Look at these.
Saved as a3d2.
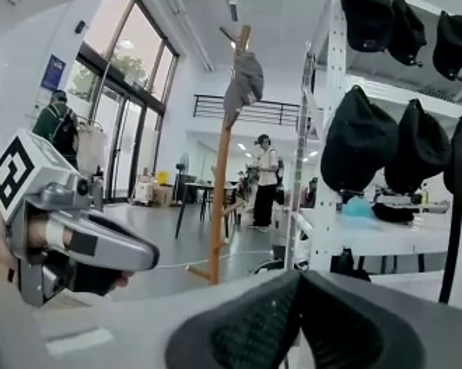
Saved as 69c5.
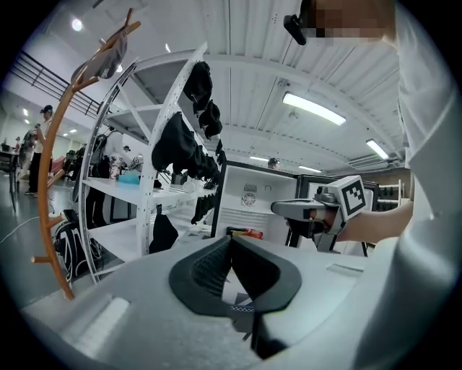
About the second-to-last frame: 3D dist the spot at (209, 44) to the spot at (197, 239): 518.0 centimeters.
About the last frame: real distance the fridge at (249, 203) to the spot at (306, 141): 345.9 centimeters.
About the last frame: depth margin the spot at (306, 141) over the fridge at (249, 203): 224.1 centimeters.
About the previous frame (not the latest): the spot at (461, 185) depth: 18.5 centimeters.
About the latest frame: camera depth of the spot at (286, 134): 281.2 centimeters.
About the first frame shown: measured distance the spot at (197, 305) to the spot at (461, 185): 35.3 centimeters.
